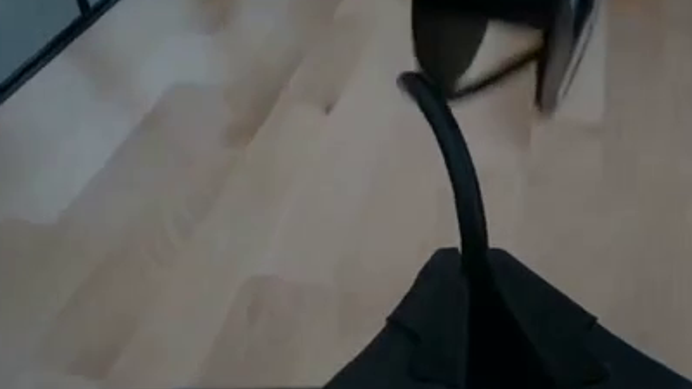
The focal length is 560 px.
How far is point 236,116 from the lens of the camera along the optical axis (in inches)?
15.17

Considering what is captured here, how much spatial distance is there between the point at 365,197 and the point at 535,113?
124 mm

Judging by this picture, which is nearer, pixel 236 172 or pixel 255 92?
pixel 236 172

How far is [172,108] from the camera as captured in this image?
0.403m

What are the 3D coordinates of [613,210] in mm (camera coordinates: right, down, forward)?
(143, 9, 285)

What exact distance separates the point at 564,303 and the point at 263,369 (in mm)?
206

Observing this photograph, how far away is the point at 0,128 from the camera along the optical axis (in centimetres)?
41.3

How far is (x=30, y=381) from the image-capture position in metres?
0.276

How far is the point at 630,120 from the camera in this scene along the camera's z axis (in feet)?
1.073

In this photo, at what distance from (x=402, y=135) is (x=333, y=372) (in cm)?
15.6

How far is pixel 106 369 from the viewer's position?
0.897 feet

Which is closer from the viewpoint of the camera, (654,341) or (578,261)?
(654,341)

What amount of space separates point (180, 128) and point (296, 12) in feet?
0.490

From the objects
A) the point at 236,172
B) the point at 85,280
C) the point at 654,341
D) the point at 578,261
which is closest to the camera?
the point at 654,341

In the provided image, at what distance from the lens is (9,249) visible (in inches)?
13.16

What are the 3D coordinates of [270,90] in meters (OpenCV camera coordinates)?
(-0.051, -0.072, 0.400)

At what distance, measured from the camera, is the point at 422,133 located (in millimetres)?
347
